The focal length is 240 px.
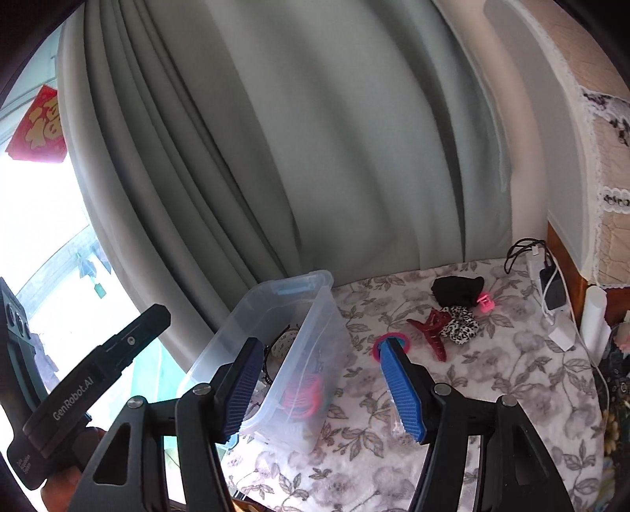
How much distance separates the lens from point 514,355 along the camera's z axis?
28.0 cm

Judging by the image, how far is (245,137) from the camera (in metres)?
0.452

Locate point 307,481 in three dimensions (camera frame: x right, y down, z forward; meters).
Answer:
(-0.019, 0.310, 0.270)

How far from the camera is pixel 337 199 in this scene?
1.611ft

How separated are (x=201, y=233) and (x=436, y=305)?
52.0 cm

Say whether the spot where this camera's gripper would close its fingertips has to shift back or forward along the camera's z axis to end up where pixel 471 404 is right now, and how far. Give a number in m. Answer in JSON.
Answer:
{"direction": "back", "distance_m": 0.063}

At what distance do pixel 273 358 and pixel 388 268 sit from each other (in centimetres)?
34.6

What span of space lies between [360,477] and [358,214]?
488 mm

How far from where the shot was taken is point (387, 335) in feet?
1.488

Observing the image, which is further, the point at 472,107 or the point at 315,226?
the point at 315,226

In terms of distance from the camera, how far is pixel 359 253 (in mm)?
575

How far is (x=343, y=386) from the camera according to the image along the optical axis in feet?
1.332

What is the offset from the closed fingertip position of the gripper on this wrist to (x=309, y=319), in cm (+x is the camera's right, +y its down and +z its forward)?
(-1.5, 2.3, 21.0)

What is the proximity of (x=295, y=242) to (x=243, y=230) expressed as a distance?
5.40 inches

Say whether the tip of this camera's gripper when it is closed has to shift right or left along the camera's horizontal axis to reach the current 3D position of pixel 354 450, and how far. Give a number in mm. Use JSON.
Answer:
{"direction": "right", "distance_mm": 51}

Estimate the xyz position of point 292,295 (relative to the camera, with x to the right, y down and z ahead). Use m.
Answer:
(-0.055, 0.037, 0.493)

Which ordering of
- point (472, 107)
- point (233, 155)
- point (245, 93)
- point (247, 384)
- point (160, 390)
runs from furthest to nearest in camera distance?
point (160, 390) → point (233, 155) → point (245, 93) → point (472, 107) → point (247, 384)

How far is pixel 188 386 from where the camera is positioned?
1.100 feet

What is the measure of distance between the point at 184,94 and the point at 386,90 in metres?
0.470

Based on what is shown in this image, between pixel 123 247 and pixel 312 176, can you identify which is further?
pixel 312 176

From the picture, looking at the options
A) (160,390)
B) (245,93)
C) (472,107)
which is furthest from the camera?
(160,390)

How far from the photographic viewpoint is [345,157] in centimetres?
42.9

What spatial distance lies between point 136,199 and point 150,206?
0.107 feet

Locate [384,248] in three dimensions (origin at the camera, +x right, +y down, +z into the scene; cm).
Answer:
(15.4, -6.7, 55.5)

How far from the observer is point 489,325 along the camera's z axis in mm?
350

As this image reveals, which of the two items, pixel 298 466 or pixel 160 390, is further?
pixel 160 390

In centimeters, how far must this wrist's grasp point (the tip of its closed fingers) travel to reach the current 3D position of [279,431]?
21.7
